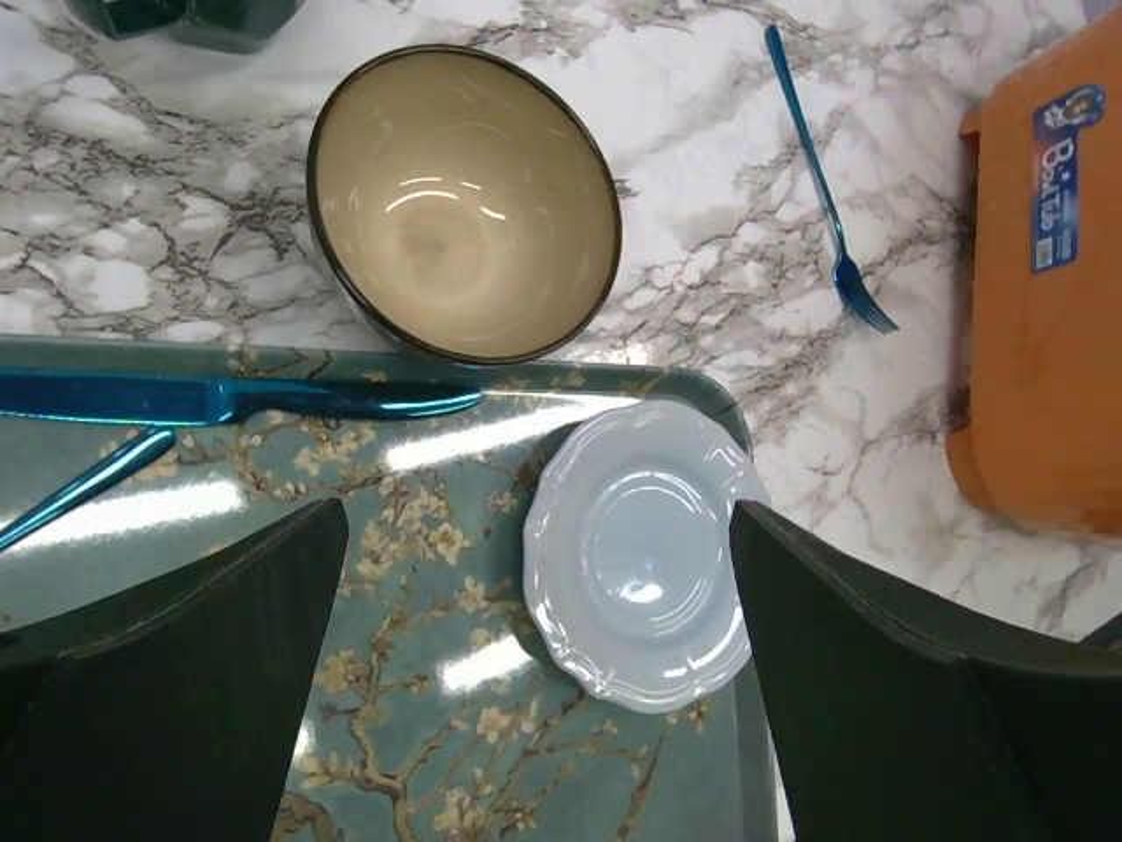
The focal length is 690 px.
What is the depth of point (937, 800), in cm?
6.9
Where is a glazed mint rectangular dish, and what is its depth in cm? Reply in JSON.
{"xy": [446, 728], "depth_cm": 30.0}
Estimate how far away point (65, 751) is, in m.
0.068
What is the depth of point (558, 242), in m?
0.313
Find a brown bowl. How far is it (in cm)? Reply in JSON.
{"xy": [465, 206], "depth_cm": 32.0}
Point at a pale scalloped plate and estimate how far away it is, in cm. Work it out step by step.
Pixel: (628, 586)
Edge pixels: (622, 704), (660, 401)
Size in pixels = sqrt((660 - 622)**2 + (704 - 401)**2) = 305 px
Physical size ~ 14.5 cm
Distance = focal length * physical size / size in pixels = 690 * 14.5 / 305 = 32.8 cm
